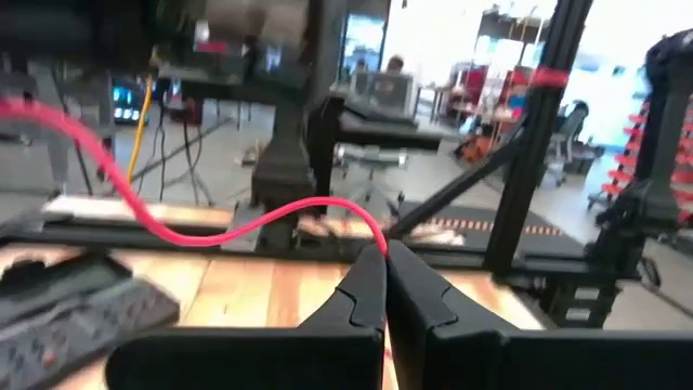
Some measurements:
> What's the distance from my viewpoint to pixel column 625, row 260?
Along the camera's viewing axis, pixel column 625, row 260 is 61.2 cm out.
> Let me know the depth of pixel column 273, row 20.
Pixel column 273, row 20 appears at a camera distance of 10.3 cm.
> Which would the camera see as farther away: pixel column 546, row 114 or pixel column 623, row 59?
Looking at pixel column 546, row 114 and pixel column 623, row 59, the one further back is pixel column 623, row 59.
> which one is more distant pixel column 495, row 332 or pixel column 25, row 189
Looking at pixel column 495, row 332 and pixel column 25, row 189, the one further back is pixel column 25, row 189.
> Along the viewing direction, how far away is pixel column 421, row 299?
Looking through the camera, pixel column 421, row 299 is about 6.8 cm away.
